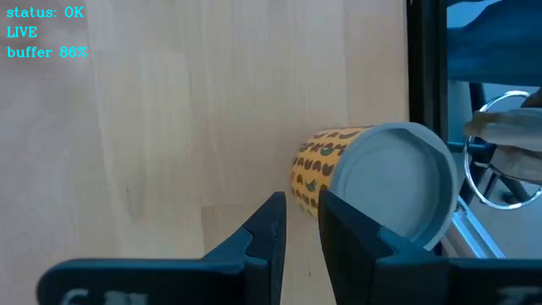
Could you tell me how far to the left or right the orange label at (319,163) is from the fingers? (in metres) right by 0.012 meters
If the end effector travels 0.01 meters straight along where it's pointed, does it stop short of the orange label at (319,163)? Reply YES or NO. YES
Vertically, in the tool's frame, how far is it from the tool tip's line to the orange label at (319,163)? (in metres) up by 0.007 meters
